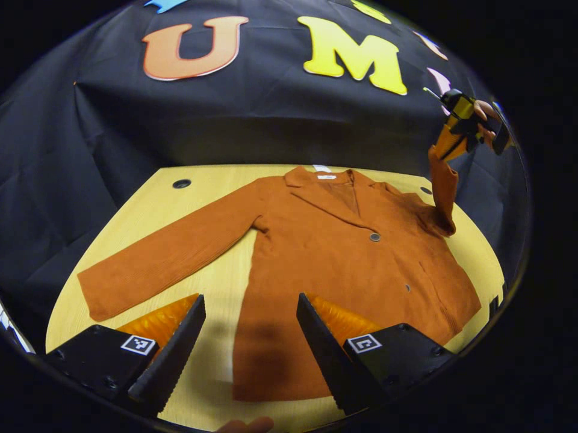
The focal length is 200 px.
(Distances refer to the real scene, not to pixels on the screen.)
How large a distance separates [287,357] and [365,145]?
2.062ft

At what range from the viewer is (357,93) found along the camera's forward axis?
410 mm

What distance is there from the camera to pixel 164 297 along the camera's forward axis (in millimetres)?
198

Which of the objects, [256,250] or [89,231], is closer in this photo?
[256,250]

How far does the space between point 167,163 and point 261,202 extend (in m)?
0.385

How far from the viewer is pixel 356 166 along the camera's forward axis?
614 mm

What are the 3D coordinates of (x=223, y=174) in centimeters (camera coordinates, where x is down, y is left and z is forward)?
(-14.1, 18.6, 51.9)

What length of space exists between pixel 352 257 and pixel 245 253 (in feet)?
0.572

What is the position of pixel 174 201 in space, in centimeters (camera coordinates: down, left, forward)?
(-4.1, 26.3, 39.1)

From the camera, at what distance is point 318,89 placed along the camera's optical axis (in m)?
0.399

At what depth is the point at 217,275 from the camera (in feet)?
0.817

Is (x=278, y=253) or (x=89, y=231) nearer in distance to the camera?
(x=278, y=253)

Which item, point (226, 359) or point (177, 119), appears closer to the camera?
point (226, 359)

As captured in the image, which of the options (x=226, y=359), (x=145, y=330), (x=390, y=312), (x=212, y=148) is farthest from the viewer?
(x=212, y=148)

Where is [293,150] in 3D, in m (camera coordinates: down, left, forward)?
(-0.223, -0.020, 0.542)

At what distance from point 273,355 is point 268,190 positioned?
382mm

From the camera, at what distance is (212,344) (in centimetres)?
16.2

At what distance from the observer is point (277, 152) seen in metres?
0.543

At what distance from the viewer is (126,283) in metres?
0.192

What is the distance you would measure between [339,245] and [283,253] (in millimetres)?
100

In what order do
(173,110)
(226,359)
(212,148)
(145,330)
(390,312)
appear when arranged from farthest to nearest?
(212,148), (173,110), (390,312), (226,359), (145,330)

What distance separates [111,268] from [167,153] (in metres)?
0.439

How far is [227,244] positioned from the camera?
292 mm
